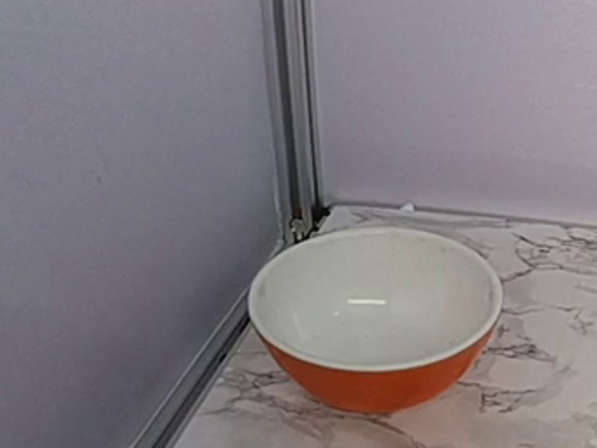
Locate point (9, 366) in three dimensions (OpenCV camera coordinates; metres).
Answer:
(-0.129, 0.058, 0.237)

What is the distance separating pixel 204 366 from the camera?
1.237 feet

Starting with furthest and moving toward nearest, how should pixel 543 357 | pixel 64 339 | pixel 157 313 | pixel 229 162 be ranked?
pixel 229 162 → pixel 157 313 → pixel 543 357 → pixel 64 339

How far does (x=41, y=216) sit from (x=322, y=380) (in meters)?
0.147

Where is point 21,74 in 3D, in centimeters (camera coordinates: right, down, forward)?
(-12.2, -6.8, 23.9)

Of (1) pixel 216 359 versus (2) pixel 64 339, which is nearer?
(2) pixel 64 339

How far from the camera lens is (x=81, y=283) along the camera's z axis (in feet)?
0.932

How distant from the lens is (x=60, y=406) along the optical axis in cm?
26.7

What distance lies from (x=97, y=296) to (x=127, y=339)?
37 millimetres

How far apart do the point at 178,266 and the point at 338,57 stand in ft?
0.738

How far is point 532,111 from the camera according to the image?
1.443ft

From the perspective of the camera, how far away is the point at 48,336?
262 mm

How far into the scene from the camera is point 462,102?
45.9cm

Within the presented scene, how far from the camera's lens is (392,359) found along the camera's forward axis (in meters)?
0.288

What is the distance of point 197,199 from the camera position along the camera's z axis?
15.32 inches

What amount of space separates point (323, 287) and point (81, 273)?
125 mm

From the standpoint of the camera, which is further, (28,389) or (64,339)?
(64,339)

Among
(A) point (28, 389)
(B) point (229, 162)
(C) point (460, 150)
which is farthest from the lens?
(C) point (460, 150)

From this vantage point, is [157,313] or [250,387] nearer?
[250,387]

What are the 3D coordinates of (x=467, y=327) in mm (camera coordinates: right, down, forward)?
(80, 48, 268)

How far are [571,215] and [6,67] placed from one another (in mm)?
426

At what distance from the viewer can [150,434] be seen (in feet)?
1.075

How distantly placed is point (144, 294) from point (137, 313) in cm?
1.3
